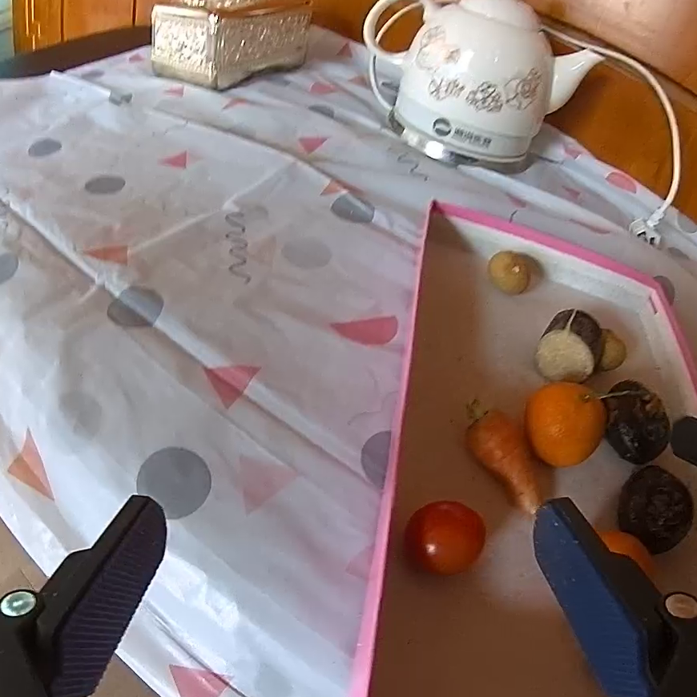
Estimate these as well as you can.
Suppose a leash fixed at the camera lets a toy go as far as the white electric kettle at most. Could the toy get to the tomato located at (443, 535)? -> yes
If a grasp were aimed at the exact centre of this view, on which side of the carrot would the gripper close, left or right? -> left
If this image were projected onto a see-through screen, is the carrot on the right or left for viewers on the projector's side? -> right
